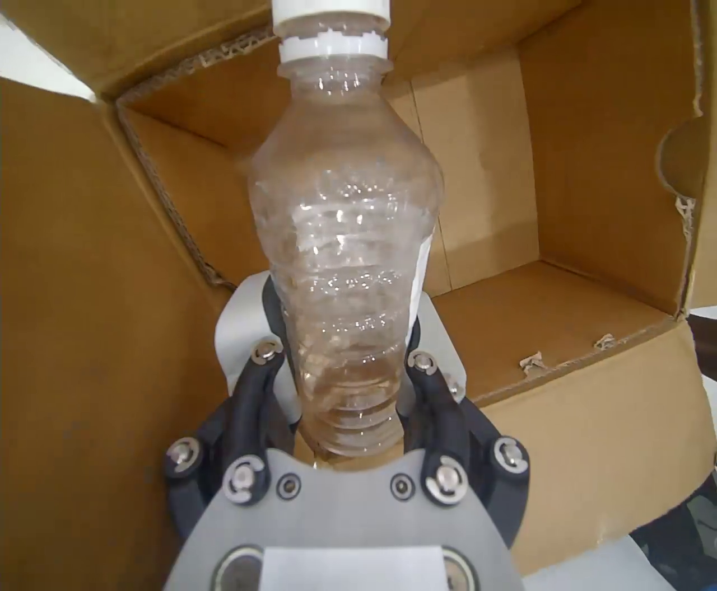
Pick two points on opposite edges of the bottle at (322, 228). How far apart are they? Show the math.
Real span ≈ 5.7 cm
Edge pixels: (257, 228), (433, 228)
Span in pixels = 433 - 257 = 176 px
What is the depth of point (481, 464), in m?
0.069
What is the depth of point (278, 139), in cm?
7.8
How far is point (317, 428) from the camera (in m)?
0.125
